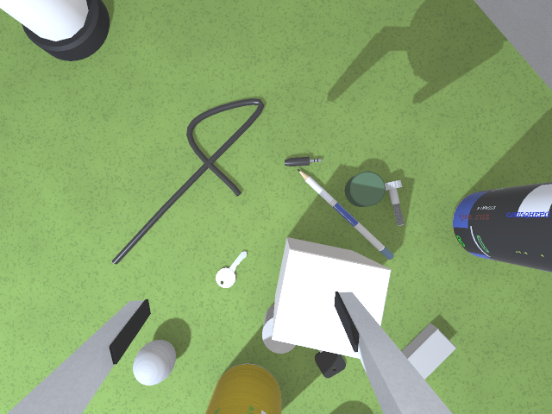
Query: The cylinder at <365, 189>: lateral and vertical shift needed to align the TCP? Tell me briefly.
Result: Slide 11.2 centimeters right and 1.5 centimeters up.
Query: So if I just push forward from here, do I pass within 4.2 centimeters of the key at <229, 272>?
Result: nope
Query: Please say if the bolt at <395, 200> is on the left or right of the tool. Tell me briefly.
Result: Right, I think.
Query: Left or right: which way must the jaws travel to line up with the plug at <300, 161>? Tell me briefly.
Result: Looks like right.
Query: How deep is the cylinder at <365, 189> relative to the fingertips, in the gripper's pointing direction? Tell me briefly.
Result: 15.6 centimeters or so.
